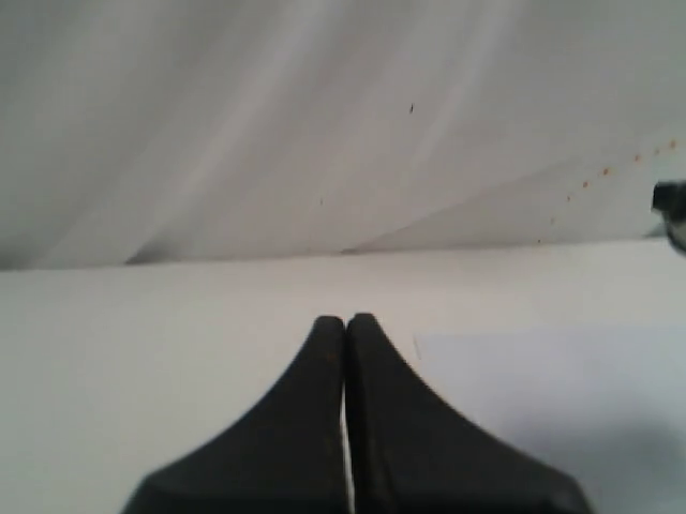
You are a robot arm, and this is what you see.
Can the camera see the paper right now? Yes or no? yes
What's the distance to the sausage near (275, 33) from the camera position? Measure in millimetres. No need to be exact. not in this picture
